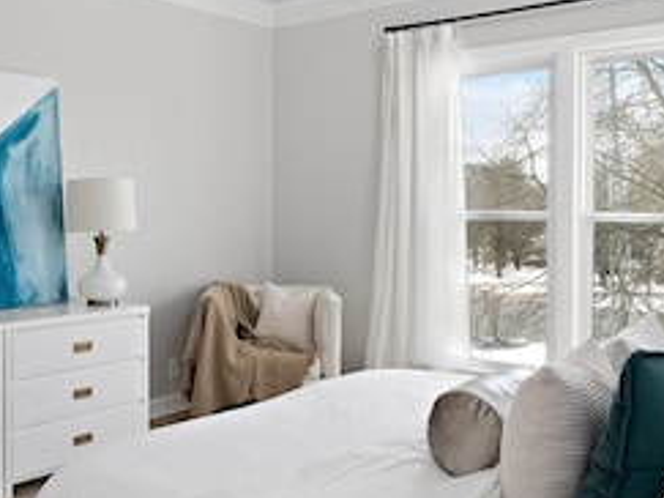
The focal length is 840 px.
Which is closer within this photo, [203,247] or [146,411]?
[146,411]

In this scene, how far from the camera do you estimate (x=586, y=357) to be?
80.1 inches

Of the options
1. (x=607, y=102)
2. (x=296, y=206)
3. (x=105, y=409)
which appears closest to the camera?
(x=105, y=409)

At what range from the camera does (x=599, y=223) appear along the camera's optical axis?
4.67 metres

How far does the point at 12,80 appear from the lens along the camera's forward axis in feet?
12.9

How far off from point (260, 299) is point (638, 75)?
2.26m

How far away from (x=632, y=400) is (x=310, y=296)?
3251 millimetres

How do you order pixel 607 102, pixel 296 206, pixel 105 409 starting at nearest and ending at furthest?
pixel 105 409
pixel 607 102
pixel 296 206

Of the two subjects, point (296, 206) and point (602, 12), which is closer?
point (602, 12)

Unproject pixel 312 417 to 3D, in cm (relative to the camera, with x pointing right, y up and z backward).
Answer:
(-7, -49, -250)

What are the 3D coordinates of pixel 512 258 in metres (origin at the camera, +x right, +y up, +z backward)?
(0.93, -0.05, -4.90)

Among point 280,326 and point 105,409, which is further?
point 280,326

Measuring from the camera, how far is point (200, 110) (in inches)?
203

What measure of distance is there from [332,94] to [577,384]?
12.4ft

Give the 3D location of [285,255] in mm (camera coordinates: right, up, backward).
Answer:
(-332, -45, -5621)

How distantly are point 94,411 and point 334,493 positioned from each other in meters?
2.31

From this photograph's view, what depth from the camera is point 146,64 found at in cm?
480

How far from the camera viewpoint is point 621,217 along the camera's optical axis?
459 centimetres

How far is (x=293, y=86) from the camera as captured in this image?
5556 mm

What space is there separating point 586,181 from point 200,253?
217 centimetres

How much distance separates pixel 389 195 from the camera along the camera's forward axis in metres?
5.05

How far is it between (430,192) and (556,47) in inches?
38.1

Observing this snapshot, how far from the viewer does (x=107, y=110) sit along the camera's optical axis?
4.57m
